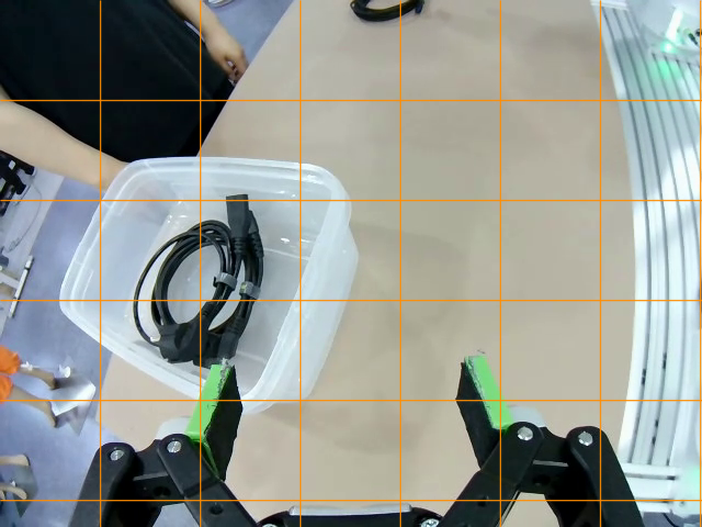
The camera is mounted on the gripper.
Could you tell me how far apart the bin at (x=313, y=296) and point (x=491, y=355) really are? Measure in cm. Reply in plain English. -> About 16.8 centimetres apart.
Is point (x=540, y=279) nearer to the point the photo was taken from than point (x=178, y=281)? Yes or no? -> Yes
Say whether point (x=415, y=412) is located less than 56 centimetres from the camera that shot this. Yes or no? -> Yes
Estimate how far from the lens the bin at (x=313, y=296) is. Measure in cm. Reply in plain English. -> That's 29.1 centimetres.
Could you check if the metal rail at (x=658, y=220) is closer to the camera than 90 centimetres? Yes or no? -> Yes
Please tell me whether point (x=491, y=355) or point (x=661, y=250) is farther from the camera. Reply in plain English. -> I'd go with point (x=661, y=250).
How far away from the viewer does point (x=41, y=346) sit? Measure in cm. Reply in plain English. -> 193.9 centimetres or so.
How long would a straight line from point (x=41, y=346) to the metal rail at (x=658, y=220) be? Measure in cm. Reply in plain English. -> My estimate is 287.3 centimetres.
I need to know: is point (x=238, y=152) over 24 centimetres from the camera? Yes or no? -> Yes
